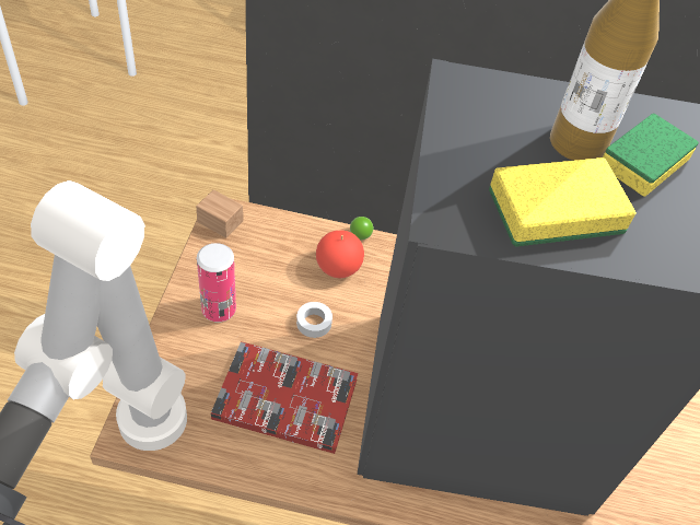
Operator: What is the depth value of the sponge @ 649,153? Use cm.
Robot: 79.2 cm
Operator: Is it point 583,512 or the block @ 219,213 that's closer to the camera?
Robot: point 583,512
Operator: how far away is point 434,338 from the camera in this shot
Use cm.
Robot: 83.3 cm
Operator: the depth at point 361,258? Use cm.
Robot: 129.7 cm
Operator: camera to point 190,333 longer than camera to point 547,89?
Robot: yes
Operator: Taking depth into account, what's the distance between the block @ 219,213 and the sponge @ 649,153? Use cm.
Robot: 74.6 cm
